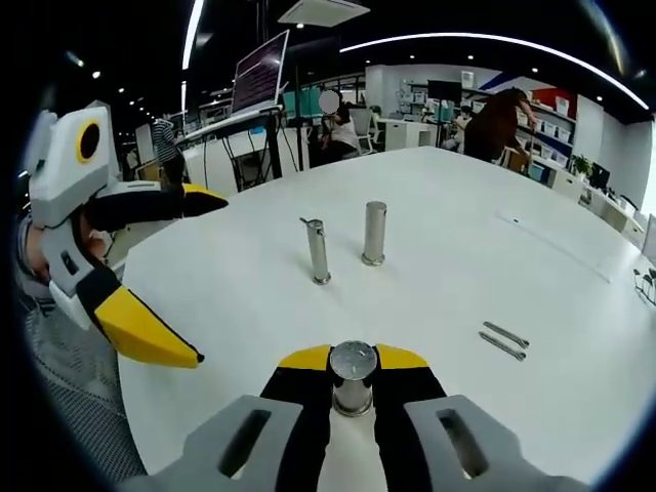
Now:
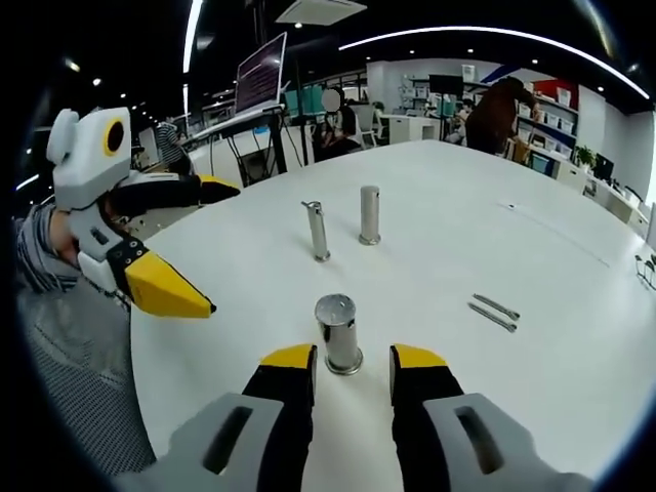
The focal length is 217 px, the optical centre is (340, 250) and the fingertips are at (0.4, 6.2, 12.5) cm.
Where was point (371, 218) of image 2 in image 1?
[376, 237]
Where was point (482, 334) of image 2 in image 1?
[491, 363]
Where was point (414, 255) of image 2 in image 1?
[421, 277]
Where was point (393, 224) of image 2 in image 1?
[397, 240]
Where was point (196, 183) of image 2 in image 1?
[179, 194]
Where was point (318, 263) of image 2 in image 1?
[317, 286]
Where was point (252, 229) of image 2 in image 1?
[244, 243]
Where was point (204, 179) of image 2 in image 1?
[188, 190]
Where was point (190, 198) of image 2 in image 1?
[172, 210]
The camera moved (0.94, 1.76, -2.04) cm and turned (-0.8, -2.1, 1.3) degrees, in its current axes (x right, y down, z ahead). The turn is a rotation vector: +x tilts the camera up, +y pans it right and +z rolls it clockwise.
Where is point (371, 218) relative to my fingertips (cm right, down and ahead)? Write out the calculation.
Match in image 1: (376, 237)
Lens distortion: small
Without the rotation = (376, 237) rotated by (0.8, 2.1, -1.3) degrees = (384, 233)
Shift in y = 233 − 218 = 15 px
Pixels from centre = 233 − 250 = -17 px
Depth = (focal length × move down − pixels from centre × move ahead) ÷ shift = (217 × 1.76 − (-17) × (-2.04)) ÷ 15 = (381.92 − 34.68) ÷ 15 = 347.24 ÷ 15 = 23.1 cm
Right of the camera = (x − centre x) × depth ÷ focal length = (371 − 340) × 23.1 ÷ 217 = 3.3 cm
Down from the camera = (y − centre y) × depth ÷ focal length = (218 − 250) × 23.1 ÷ 217 = -3.4 cm
Offset = (right, down, depth) − fingertips = (3.3, -3.4, 23.1) − (0.4, 6.2, 12.5) = (2.9, -9.6, 10.6) cm
Between the fingers? no
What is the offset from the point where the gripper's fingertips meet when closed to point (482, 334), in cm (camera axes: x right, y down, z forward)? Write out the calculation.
Match in image 1: (491, 363)
Lens distortion: too large to triangulate
Depth ≈ 13.9 cm
Right of the camera ≈ 11.5 cm
Down from the camera ≈ 6.8 cm
Offset = (right, down, depth) − fingertips = (11.5, 6.8, 13.9) − (0.4, 6.2, 12.5) = (11.1, 0.6, 1.4) cm
Between the fingers? no
